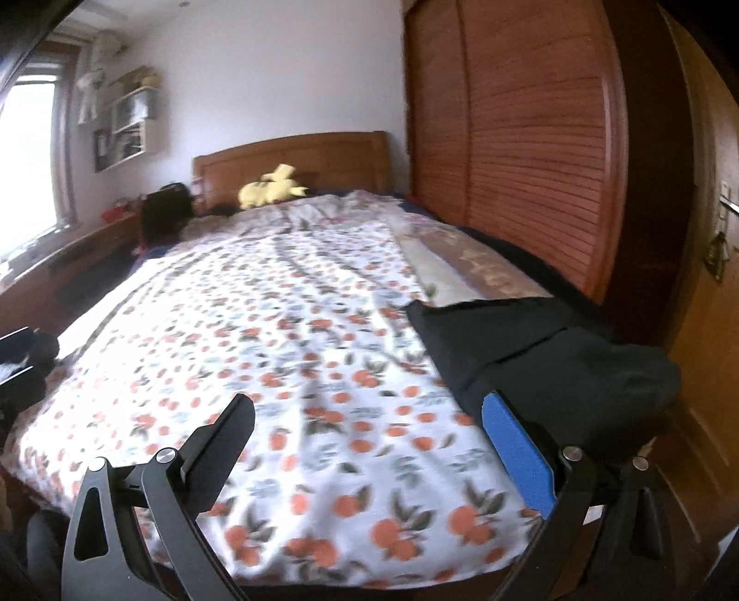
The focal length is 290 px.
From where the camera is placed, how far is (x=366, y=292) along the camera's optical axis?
0.614 m

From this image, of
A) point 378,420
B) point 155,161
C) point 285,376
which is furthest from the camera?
point 155,161

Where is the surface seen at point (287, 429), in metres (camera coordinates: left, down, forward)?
(0.091, 0.126, 0.284)

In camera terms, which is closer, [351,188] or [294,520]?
[294,520]

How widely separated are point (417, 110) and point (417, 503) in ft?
6.138

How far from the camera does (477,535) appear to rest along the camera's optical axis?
170 millimetres

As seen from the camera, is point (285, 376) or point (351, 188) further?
point (351, 188)

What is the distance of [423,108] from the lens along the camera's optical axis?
1307mm

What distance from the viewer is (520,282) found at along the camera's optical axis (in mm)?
561

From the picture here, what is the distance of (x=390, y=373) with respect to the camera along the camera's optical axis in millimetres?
392

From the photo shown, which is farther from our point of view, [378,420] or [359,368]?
[359,368]

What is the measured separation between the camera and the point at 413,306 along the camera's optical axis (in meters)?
0.422

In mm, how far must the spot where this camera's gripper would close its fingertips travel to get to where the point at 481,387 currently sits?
157

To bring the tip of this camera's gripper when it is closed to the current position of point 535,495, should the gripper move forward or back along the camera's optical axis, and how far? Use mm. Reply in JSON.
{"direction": "back", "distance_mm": 66}

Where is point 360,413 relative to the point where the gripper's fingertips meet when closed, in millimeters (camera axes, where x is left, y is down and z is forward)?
(13, 83, 197)

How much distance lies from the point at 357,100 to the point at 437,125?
3.058ft

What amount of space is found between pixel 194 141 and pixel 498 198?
2193mm

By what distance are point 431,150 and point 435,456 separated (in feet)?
5.015

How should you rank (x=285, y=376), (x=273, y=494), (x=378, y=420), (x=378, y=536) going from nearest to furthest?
(x=378, y=536) → (x=273, y=494) → (x=378, y=420) → (x=285, y=376)

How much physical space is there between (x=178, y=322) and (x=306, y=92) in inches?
77.63

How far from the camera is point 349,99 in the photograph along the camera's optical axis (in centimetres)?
168.6

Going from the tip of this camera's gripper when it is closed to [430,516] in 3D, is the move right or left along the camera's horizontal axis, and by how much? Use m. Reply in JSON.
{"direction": "right", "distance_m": 0.049}

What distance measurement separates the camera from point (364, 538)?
18.0 centimetres

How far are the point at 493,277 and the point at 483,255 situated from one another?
0.358 ft

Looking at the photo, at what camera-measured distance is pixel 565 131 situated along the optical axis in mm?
456

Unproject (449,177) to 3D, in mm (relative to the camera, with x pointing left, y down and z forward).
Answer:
(-370, -642, 1189)

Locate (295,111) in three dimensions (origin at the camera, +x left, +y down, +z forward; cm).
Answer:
(55.7, -151.3, 167.1)
